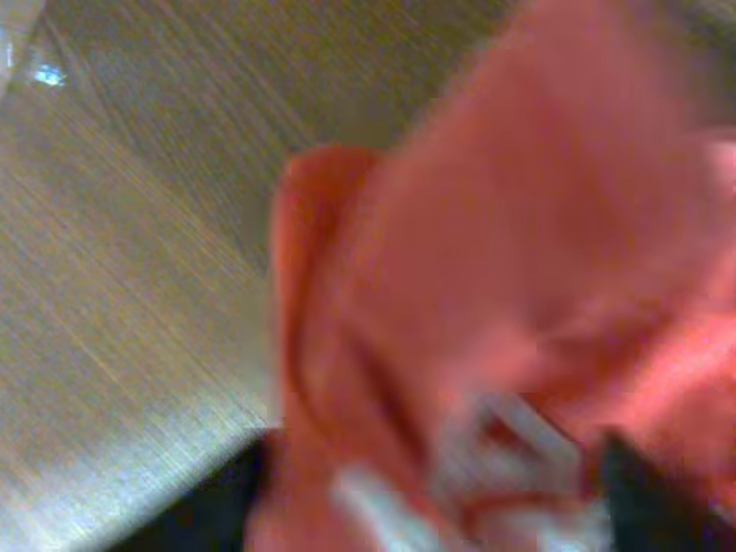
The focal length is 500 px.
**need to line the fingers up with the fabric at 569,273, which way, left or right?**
right

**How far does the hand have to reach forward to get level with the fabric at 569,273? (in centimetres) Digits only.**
9.0

